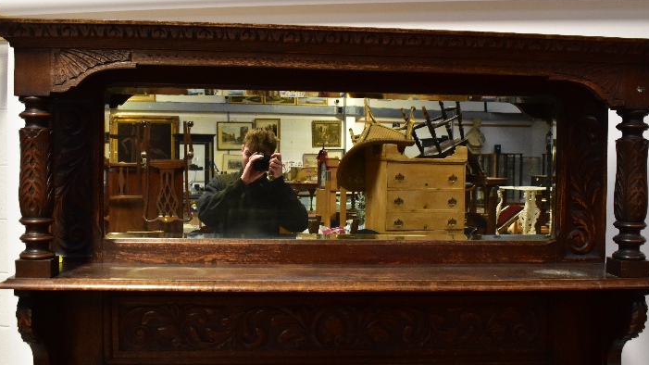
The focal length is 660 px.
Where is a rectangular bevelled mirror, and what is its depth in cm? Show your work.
Pixel: (328, 167)
Opposite edges: (106, 163), (554, 167)
Apparent size = √((554 - 106)² + (167 - 163)²) = 448 px
Actual size ≈ 125.1 cm
Depth = focal length · actual size / apparent size = 660 · 125.1 / 448 = 184.3 cm
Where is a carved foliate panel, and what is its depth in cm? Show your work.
Pixel: (324, 330)
Opposite edges: (117, 330), (542, 330)
Apparent size = 542 - 117 = 425 px
Actual size ≈ 118.8 cm
Depth = focal length · actual size / apparent size = 660 · 118.8 / 425 = 184.5 cm
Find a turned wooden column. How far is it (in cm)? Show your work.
Pixel: (37, 191)
Opposite edges: (35, 96), (37, 276)
Apparent size = √((37 - 35)² + (276 - 96)²) = 180 px
Actual size ≈ 43.8 cm
Depth = focal length · actual size / apparent size = 660 · 43.8 / 180 = 160.6 cm
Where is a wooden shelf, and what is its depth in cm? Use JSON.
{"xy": [331, 277], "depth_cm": 164.7}
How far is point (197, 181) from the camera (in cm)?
182.2
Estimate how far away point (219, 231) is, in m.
1.824
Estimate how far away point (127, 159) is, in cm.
181.0
